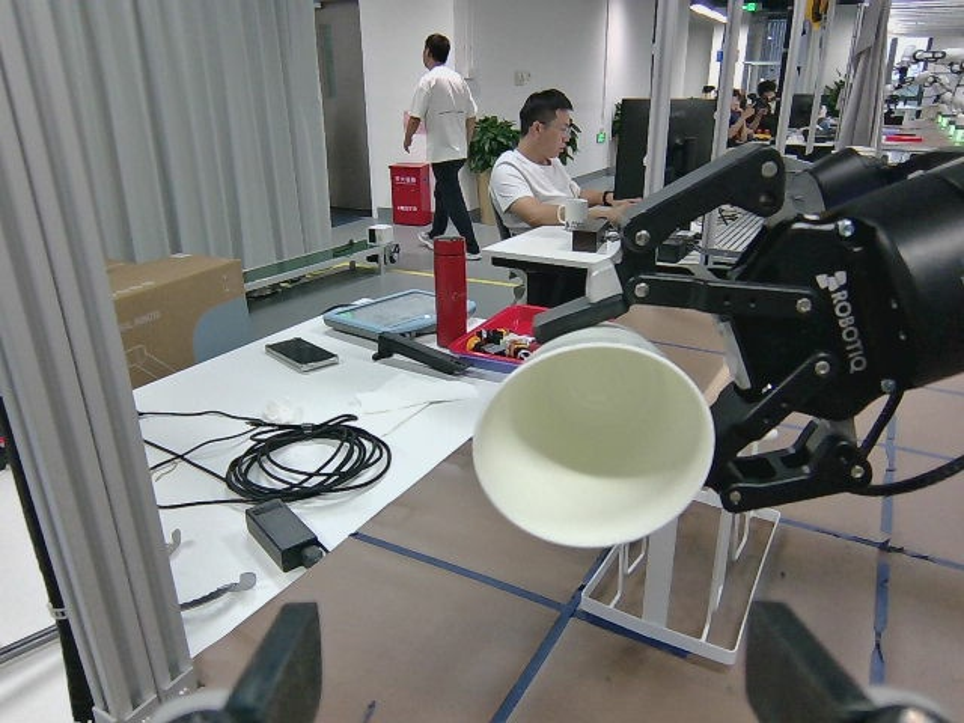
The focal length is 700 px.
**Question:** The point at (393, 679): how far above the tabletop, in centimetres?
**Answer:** 0.0 cm

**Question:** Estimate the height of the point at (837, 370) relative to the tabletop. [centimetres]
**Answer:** 31.6 cm

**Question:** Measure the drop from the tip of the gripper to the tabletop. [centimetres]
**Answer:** 30.3 cm

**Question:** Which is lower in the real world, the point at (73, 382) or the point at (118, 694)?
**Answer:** The point at (118, 694)

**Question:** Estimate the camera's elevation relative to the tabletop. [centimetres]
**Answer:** 41.2 cm

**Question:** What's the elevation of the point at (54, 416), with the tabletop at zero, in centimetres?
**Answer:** 25.2 cm

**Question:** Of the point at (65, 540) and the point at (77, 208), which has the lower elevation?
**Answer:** The point at (65, 540)

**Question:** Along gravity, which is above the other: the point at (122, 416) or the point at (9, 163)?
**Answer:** The point at (9, 163)

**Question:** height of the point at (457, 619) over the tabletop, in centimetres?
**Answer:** 0.0 cm

